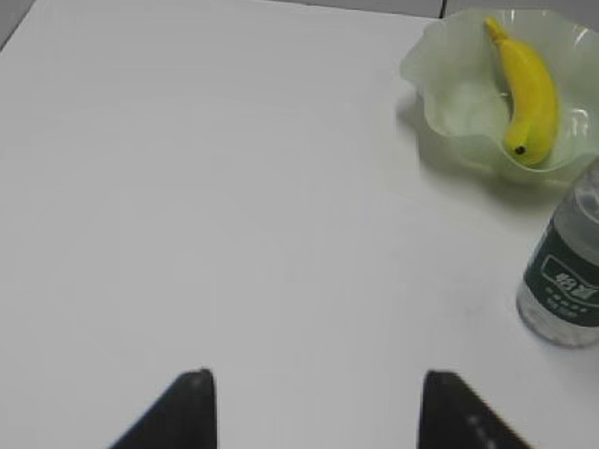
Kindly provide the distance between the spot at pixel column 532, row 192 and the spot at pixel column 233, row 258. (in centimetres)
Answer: 23.6 cm
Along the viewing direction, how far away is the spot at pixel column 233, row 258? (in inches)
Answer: 18.2 in
